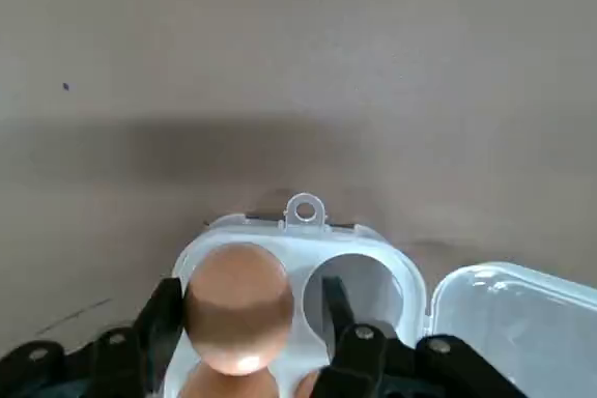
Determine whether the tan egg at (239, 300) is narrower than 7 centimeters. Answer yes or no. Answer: Yes.
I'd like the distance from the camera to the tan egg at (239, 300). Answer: 13.7 centimeters.
